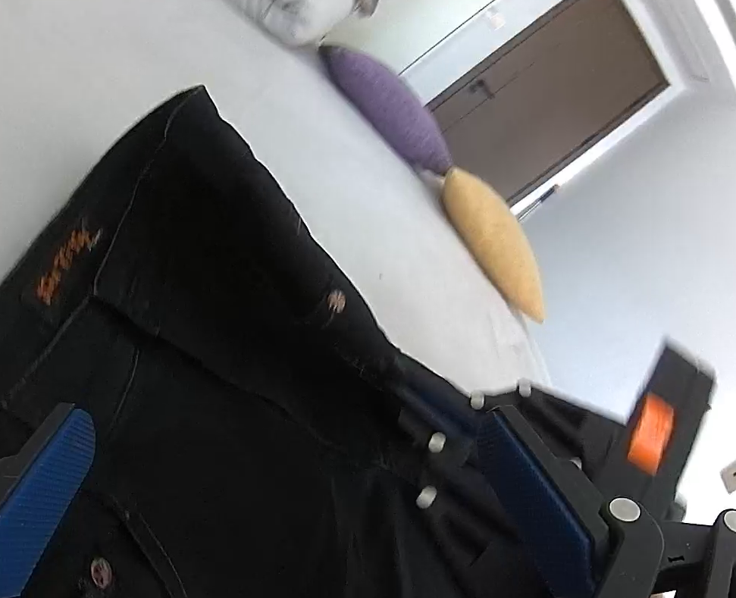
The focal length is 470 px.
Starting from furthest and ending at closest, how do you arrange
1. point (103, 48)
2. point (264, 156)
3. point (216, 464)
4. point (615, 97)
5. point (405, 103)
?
point (615, 97) → point (405, 103) → point (264, 156) → point (103, 48) → point (216, 464)

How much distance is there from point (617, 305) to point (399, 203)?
1725mm

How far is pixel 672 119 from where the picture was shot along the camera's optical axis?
269.0cm

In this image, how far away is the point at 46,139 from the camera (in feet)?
0.720

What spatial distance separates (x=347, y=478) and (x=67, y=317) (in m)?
0.186

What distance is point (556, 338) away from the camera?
2.258 meters

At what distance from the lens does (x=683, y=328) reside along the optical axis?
1.712m

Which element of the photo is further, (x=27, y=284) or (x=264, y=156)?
(x=264, y=156)

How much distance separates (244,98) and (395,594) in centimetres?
53.0

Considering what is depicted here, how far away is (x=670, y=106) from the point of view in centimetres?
279.3

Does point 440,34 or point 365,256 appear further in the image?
point 440,34

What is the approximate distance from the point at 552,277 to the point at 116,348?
8.864 feet

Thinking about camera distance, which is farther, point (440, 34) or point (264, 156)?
point (440, 34)

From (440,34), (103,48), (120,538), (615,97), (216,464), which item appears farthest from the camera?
(615,97)

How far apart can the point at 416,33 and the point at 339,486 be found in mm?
2483

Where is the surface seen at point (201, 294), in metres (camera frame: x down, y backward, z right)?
(-0.002, -0.237, -0.087)

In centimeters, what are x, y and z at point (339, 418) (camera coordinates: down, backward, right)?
(7.3, -28.1, -1.6)

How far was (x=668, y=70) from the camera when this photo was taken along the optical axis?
2683mm

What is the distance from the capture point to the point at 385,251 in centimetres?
62.6

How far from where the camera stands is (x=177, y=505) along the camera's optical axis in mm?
174

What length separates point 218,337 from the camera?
240 millimetres

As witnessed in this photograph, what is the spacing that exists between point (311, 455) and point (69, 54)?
34.5 cm

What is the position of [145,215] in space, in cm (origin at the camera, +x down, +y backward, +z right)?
(-4.3, -22.1, -11.4)
